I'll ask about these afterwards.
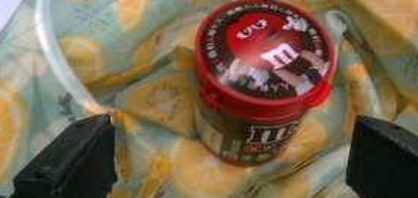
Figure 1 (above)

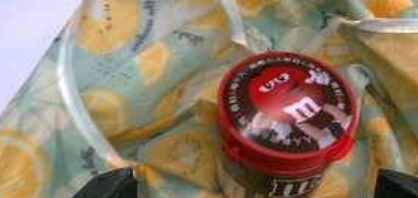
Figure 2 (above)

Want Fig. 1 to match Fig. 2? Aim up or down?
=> up
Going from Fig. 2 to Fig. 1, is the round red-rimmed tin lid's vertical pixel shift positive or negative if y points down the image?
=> negative
